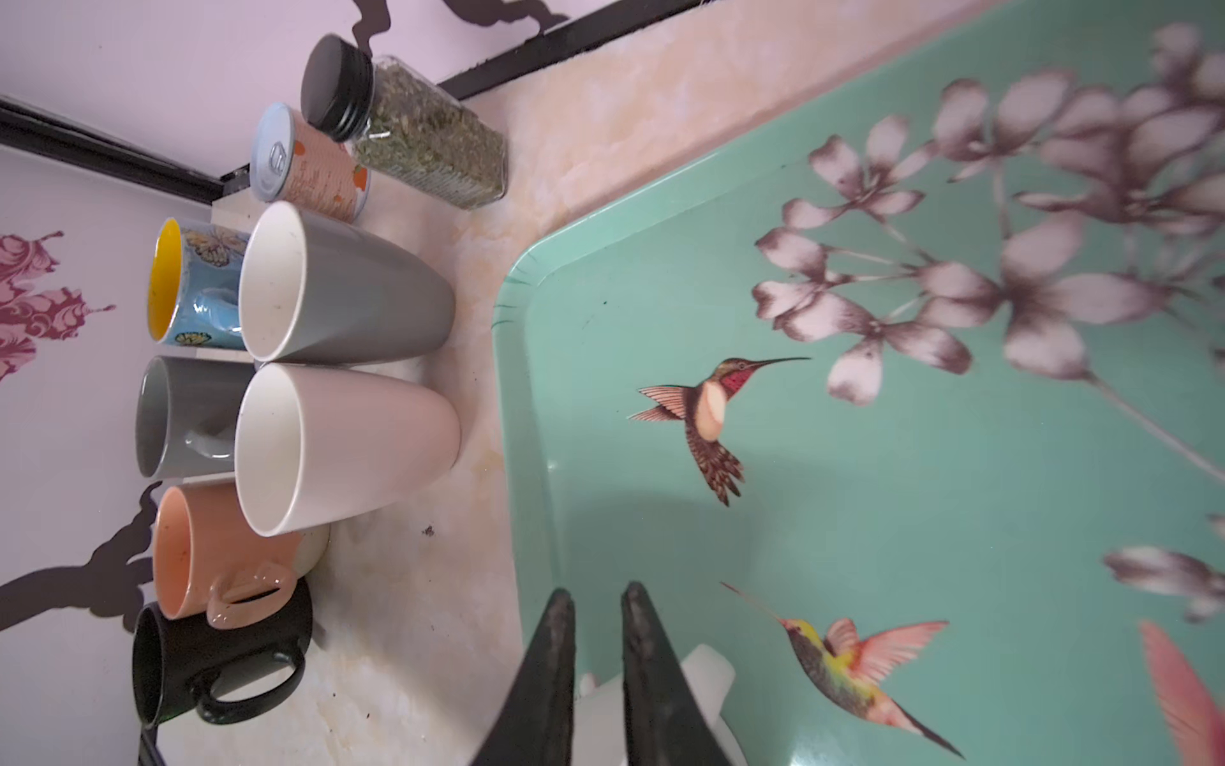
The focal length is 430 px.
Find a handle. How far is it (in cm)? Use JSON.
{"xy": [231, 615], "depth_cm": 28.6}
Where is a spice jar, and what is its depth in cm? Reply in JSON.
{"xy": [406, 129], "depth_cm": 22.1}
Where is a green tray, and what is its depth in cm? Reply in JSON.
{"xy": [950, 501], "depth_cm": 14.6}
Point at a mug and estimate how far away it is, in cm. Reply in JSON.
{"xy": [346, 437], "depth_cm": 21.4}
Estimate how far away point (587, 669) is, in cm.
22.1
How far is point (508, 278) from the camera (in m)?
0.248
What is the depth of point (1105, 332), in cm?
12.9
